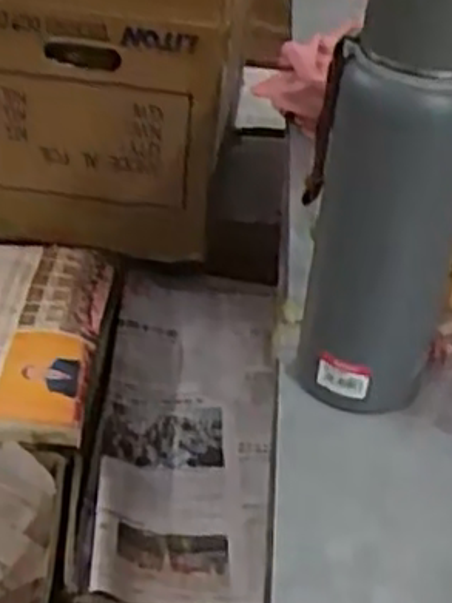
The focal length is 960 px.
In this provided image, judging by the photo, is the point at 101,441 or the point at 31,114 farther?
the point at 31,114

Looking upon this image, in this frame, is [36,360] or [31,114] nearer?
[36,360]

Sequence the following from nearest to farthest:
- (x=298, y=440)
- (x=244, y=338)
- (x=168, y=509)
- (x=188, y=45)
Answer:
1. (x=298, y=440)
2. (x=168, y=509)
3. (x=188, y=45)
4. (x=244, y=338)

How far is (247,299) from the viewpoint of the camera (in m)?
1.367

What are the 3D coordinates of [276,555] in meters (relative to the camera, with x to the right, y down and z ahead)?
(0.027, 0.135, 0.508)

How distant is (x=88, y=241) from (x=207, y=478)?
410 millimetres

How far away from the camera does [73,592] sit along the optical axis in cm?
89.5

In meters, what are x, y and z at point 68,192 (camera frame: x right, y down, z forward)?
(-0.207, -0.144, 1.280)

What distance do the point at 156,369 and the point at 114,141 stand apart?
29.5 cm

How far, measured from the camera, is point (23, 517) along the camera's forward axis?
997mm

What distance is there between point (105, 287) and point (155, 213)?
13.0cm

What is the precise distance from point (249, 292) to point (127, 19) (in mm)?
426

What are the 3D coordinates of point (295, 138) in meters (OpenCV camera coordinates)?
(0.072, -0.170, 1.000)

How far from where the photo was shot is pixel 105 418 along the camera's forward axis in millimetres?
1143

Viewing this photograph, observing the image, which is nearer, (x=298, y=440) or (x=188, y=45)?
(x=298, y=440)

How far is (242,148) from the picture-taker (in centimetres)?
171.0

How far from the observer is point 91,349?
1148 millimetres

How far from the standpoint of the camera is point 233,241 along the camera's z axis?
1427mm

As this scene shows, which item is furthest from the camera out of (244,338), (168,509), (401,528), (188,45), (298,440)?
(244,338)

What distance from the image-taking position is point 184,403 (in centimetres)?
117.0

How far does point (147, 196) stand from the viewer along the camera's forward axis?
1285 millimetres

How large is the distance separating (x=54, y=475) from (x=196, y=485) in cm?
15.4

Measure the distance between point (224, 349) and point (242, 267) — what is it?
17.6 cm
